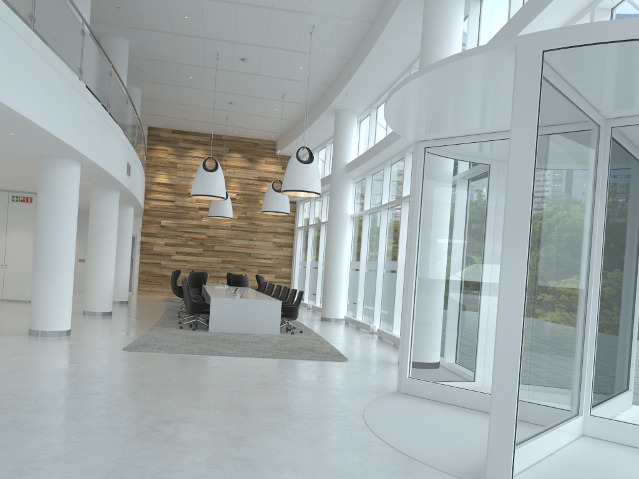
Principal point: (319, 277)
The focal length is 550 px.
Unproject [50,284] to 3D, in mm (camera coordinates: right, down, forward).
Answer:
(-4599, 107, 9473)

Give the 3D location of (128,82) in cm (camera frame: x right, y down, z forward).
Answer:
(-573, -586, 1657)

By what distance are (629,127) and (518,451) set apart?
2.25 m

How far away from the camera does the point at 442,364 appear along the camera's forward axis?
654cm

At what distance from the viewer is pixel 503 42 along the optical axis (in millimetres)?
3945

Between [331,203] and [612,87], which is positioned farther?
[331,203]

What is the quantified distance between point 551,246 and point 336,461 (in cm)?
222

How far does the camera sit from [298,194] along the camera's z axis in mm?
12199

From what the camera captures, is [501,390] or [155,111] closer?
[501,390]

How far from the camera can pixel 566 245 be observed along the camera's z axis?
3.67 metres

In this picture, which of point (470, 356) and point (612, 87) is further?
point (470, 356)

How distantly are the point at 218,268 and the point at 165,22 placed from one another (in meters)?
11.7

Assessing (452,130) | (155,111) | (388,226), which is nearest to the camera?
(452,130)

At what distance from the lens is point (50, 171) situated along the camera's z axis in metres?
9.43

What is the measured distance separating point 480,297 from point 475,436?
171 cm

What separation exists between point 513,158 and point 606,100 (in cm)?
66

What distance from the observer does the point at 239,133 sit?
2213 cm

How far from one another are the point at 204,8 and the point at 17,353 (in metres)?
7.80

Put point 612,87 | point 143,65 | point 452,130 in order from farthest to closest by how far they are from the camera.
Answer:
point 143,65 → point 452,130 → point 612,87

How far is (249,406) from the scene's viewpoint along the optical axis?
5.73 metres

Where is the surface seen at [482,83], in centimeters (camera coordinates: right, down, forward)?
(138, -165, 469)

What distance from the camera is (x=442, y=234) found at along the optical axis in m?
6.61

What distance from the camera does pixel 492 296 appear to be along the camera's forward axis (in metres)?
6.17
